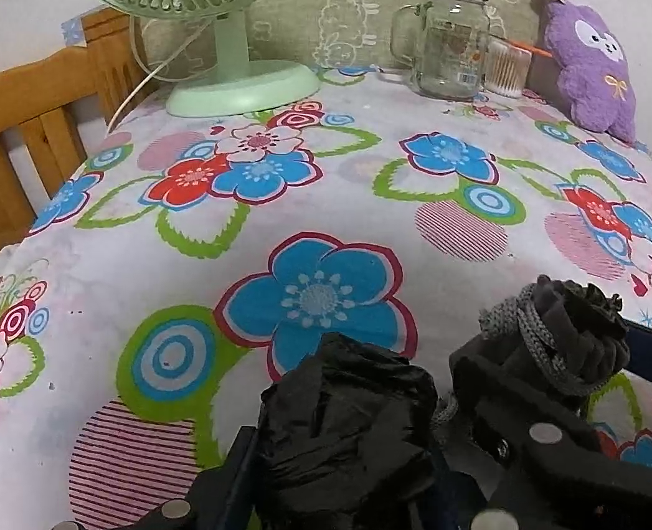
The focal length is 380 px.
If I'm looking through this camera, how far away is point (426, 285)? Answer in inches. Reply in plain English.

Somewhere near 6.7 inches.

What's farther from the viewpoint: point (510, 308) or point (507, 408)? Reply in plain English.

point (510, 308)

From where this photo was taken, how far away is point (324, 479)? Answer in inches. Reply in plain English.

Roughly 3.1 inches from the viewpoint.

How far from point (529, 422) is point (507, 408)? Answer in inches. Reply in plain English.

Roughly 0.3 inches in a straight line.

distance from camera to point (472, 453)? Answer in inches. Reply in plain English.

About 4.4 inches from the camera.

What's the z-distance of point (525, 257) from the camera? Answer in inches. Reply in plain English.

Maybe 7.4 inches.

